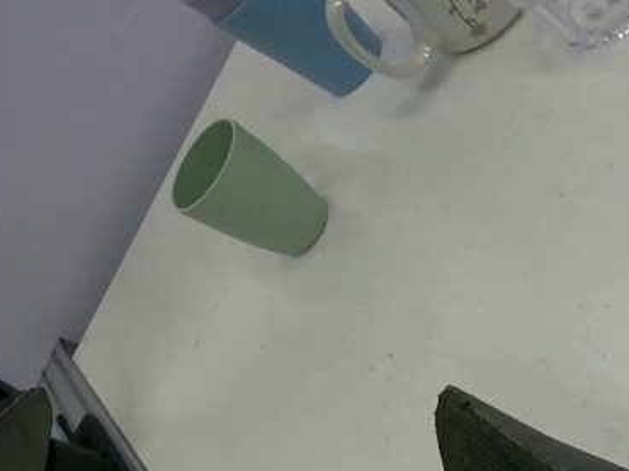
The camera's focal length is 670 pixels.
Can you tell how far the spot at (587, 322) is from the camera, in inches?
Approximately 13 in.
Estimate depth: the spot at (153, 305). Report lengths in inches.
Approximately 27 in.
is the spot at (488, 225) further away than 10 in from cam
Yes.
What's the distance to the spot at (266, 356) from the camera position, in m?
Approximately 0.50 m.
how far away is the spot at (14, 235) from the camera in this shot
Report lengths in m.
Approximately 0.77 m.
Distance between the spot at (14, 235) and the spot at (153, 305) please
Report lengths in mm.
Approximately 222 mm.
